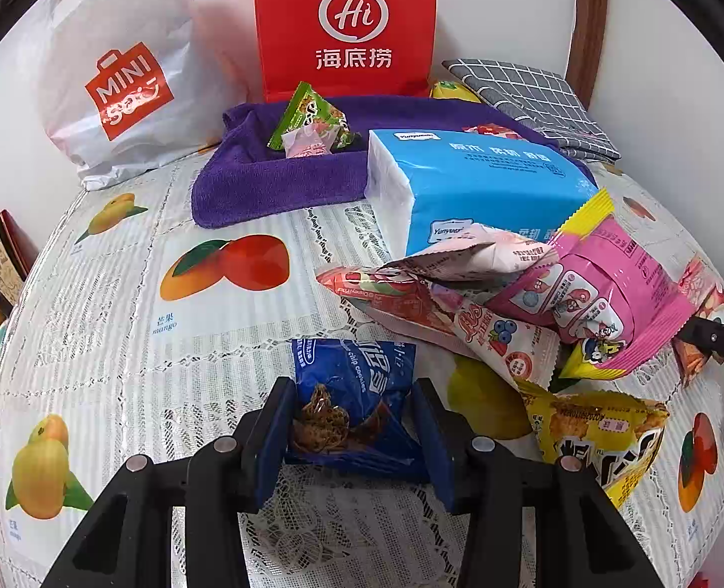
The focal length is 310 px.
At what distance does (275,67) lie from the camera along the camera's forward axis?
0.936 ft

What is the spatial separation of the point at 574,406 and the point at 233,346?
0.15 metres

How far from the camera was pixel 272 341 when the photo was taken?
0.458ft

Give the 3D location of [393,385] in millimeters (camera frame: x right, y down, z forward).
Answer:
(12, 34, 112)

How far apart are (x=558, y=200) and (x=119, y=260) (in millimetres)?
294

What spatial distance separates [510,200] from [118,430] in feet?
0.73

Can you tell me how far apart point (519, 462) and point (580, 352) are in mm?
75

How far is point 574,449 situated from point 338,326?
4.56 inches

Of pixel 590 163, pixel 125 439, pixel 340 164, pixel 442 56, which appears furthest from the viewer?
pixel 442 56

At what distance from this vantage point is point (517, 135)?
292 millimetres

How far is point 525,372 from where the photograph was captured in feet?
0.39

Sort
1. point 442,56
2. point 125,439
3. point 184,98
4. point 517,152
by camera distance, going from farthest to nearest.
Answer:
point 442,56 > point 184,98 > point 517,152 > point 125,439

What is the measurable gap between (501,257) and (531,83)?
0.56 metres

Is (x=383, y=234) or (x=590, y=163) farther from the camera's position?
(x=590, y=163)

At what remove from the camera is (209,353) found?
0.434 feet

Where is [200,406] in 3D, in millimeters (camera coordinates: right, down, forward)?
(-70, 48, 115)

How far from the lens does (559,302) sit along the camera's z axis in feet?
0.37

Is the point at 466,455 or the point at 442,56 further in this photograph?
the point at 442,56

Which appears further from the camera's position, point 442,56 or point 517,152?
point 442,56

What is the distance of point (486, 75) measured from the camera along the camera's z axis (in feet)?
1.28

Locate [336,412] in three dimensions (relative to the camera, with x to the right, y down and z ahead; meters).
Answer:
(-0.009, 0.043, 0.105)

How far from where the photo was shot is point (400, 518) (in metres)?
0.09

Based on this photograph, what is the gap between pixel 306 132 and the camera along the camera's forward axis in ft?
0.76
